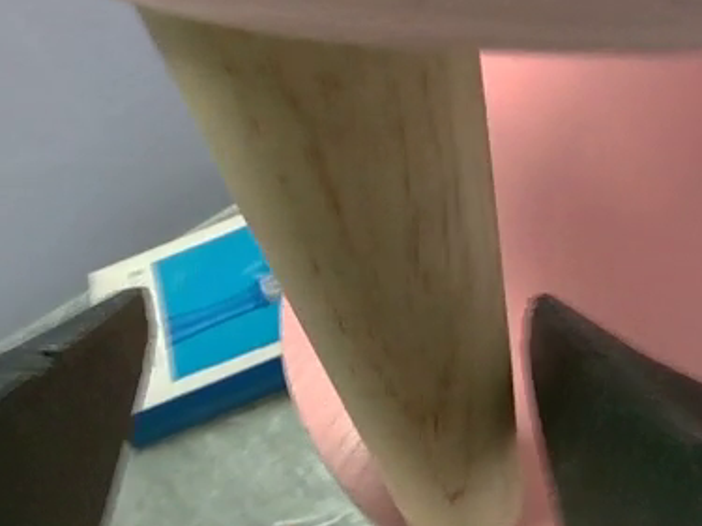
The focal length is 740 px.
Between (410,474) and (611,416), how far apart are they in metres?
0.05

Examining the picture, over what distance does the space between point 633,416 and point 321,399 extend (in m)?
0.11

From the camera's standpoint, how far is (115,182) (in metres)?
0.50

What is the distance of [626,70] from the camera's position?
0.24 m

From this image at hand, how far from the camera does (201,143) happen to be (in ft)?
1.68

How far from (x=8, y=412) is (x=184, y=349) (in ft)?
1.08

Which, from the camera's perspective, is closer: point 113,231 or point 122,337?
point 122,337

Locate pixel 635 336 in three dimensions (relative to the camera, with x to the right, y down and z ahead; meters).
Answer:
(0.073, 0.019, 0.189)

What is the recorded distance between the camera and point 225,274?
1.460 feet

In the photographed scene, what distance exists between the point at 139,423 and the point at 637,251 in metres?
0.30

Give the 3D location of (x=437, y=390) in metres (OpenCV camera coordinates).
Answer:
(0.014, 0.021, 0.122)

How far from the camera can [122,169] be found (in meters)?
0.49

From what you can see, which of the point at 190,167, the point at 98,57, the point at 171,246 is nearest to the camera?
the point at 98,57

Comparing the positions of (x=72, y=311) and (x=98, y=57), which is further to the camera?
(x=72, y=311)

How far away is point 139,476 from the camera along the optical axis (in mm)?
417

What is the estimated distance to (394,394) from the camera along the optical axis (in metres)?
0.12

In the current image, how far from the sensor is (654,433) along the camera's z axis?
0.08 meters

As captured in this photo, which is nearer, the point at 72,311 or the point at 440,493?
the point at 440,493

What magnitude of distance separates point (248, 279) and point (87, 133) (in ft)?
0.47

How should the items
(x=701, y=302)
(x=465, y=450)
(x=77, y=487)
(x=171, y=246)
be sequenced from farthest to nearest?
(x=171, y=246) → (x=701, y=302) → (x=465, y=450) → (x=77, y=487)

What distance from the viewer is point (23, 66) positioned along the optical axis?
1.363ft

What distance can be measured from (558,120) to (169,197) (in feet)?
1.16

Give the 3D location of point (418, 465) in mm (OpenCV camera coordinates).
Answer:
(13, 38, 140)
